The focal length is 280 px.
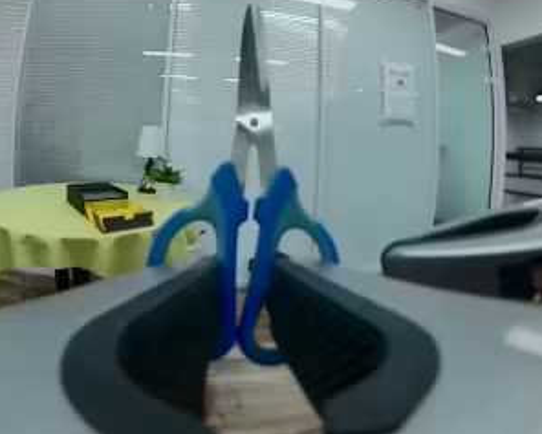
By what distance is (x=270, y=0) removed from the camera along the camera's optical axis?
1537 millimetres

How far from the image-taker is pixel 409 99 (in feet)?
6.68

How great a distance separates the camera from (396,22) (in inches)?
72.05

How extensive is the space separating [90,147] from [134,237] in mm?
1089

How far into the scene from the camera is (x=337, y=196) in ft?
6.80

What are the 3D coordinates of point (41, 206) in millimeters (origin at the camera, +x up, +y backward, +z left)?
(-21, -965, 955)

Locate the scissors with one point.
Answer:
(248, 235)

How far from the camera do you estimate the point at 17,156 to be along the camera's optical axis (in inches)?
56.18

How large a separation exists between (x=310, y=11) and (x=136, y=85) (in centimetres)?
137.3

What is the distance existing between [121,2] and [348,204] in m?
2.21

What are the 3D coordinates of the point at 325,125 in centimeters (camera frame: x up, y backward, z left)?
(63.1, -189.1, -39.8)

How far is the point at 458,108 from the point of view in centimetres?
227.5

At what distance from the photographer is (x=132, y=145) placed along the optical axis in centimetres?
161.4

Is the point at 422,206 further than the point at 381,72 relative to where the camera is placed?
Yes

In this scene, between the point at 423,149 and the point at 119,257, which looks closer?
the point at 119,257

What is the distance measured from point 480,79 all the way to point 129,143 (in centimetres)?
330.7

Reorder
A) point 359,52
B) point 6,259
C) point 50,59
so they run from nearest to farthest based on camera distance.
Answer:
point 6,259
point 50,59
point 359,52

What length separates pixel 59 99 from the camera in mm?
1394
